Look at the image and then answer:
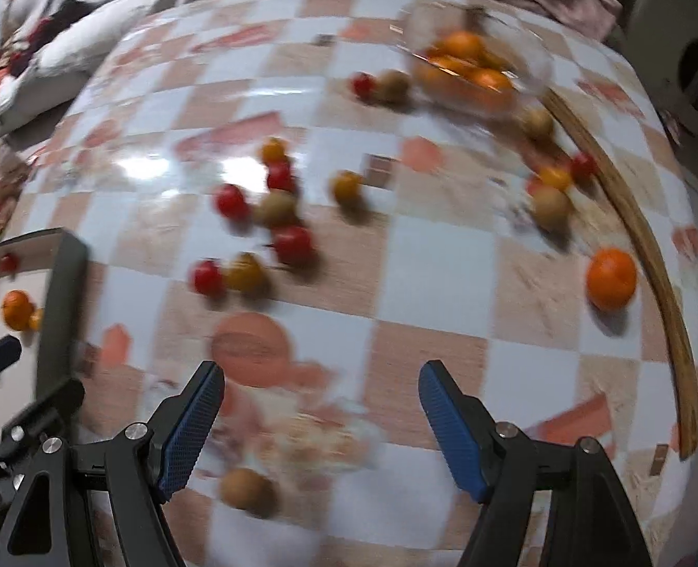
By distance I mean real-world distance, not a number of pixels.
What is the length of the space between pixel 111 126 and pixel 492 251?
0.372 meters

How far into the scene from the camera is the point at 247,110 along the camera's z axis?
0.221 m

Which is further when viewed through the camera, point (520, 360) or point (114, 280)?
point (114, 280)

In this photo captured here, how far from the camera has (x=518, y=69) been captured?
203 mm

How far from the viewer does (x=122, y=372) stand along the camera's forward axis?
0.168 metres

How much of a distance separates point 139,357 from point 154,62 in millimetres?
354

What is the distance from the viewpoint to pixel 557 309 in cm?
16.4

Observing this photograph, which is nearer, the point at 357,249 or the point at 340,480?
the point at 340,480

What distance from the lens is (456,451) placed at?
80mm

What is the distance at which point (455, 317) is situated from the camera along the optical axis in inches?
6.59

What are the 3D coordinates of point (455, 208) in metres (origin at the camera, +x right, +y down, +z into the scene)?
(0.066, -0.046, 0.185)

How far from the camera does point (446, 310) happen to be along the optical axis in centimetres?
16.9

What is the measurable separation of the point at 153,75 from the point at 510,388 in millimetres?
443

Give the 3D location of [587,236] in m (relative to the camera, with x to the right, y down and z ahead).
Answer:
(0.167, -0.032, 0.175)

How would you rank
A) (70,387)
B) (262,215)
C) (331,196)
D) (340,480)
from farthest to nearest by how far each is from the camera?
(331,196) > (262,215) > (340,480) > (70,387)

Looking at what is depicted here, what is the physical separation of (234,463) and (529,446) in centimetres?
15.1

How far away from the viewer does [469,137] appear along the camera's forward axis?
0.200 metres

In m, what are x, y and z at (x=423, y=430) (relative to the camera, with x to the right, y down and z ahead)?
(0.040, 0.076, 0.152)

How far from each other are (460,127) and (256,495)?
264 millimetres

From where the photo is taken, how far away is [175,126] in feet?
0.738

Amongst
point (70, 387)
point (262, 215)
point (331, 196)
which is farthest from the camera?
point (331, 196)

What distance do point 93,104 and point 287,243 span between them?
1.219 feet

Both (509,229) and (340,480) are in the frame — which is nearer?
(340,480)
